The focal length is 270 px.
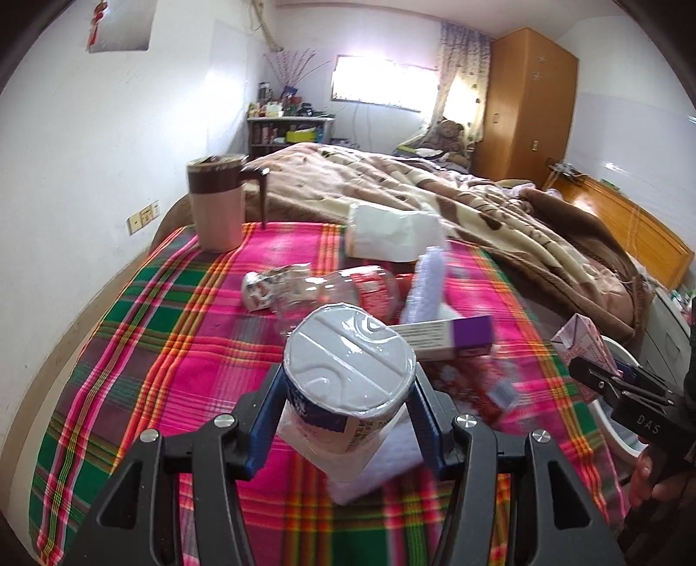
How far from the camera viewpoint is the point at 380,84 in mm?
1922

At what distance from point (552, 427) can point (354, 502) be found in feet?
0.68

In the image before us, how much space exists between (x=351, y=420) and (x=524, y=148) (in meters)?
2.29

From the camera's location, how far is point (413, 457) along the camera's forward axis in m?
0.14

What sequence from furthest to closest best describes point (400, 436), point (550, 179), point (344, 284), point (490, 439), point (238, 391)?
point (550, 179) > point (344, 284) > point (238, 391) > point (400, 436) > point (490, 439)

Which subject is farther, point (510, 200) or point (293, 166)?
point (510, 200)

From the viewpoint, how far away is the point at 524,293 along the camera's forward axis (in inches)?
20.45

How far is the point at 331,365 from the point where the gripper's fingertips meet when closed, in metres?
0.05

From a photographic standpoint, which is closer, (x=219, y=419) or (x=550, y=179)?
(x=219, y=419)

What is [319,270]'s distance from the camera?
0.35 m

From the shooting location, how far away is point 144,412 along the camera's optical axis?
162 millimetres

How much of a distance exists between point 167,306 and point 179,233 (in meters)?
0.21

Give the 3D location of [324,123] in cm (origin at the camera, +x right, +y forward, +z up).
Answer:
(-16.4, 190.0, 149.0)

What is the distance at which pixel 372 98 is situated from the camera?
2.02m

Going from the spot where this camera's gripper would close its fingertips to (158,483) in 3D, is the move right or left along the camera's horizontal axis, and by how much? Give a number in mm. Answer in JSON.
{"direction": "left", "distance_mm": 48}

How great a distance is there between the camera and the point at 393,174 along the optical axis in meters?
1.09

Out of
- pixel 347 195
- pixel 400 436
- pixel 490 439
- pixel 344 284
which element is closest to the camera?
pixel 490 439

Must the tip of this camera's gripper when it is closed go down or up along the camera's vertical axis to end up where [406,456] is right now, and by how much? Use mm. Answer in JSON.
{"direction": "down", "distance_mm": 59}

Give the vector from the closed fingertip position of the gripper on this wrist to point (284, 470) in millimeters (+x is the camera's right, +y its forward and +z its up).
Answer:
(-41, 25, -82)

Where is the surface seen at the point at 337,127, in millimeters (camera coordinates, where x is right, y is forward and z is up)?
(-63, 2205, 1679)

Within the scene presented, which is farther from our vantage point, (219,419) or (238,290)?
(238,290)

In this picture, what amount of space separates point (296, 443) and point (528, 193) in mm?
1421

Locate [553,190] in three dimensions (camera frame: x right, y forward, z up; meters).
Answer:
(1.452, 1.327, 0.771)

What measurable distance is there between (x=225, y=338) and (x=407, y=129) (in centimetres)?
268.4

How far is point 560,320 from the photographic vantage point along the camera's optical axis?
1.731 ft

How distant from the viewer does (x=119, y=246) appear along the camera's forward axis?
36.08 inches

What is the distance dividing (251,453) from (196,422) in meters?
0.15
